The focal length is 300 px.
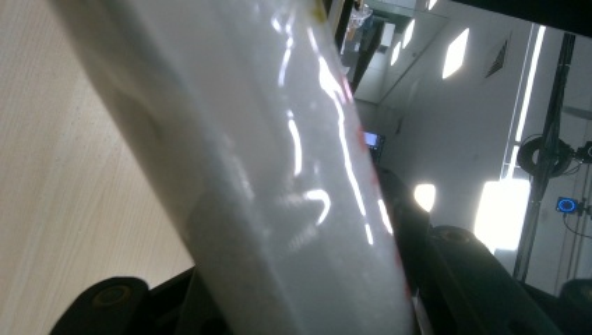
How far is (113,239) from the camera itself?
293 millimetres

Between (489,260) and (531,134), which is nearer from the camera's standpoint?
(489,260)

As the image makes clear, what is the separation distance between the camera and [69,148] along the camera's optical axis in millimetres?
211

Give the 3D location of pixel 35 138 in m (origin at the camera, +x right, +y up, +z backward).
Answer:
(-0.159, 0.018, -0.184)

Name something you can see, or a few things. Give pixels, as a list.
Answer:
- bag [278, 175]

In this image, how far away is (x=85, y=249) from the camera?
25.7 centimetres

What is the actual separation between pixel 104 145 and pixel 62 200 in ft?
0.167

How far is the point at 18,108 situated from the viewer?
6.68 inches

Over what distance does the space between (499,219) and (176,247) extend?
1.033m

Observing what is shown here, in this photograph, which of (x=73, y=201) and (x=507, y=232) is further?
(x=507, y=232)

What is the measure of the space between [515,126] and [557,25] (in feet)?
1.144

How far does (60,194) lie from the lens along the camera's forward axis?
21.5 centimetres

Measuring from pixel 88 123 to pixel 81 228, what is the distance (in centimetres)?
8.8

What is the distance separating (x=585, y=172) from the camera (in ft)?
2.523

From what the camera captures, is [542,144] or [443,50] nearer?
[542,144]

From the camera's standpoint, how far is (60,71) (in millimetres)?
189

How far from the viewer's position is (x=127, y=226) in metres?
0.309

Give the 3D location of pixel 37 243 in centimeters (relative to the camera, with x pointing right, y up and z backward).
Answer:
(-17.7, -5.2, -20.7)
